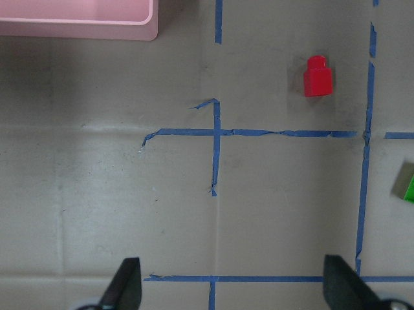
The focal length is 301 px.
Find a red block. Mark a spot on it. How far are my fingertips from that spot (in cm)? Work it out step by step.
Where the fingertips would meet: at (230, 263), depth: about 16.0 cm
Red block: at (317, 76), depth: about 43.5 cm
Ahead = object depth - fingertip depth = 43.5 - 16.0 = 27.5 cm
Right of the fingertips: about 14.7 cm
Down from the fingertips: about -17.1 cm
Straight-line distance = sqrt(ahead^2 + right^2 + down^2) = sqrt(27.5^2 + 14.7^2 + (-17.1)^2) = 35.6 cm
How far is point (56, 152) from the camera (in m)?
0.470
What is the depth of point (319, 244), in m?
0.494
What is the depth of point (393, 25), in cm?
45.9
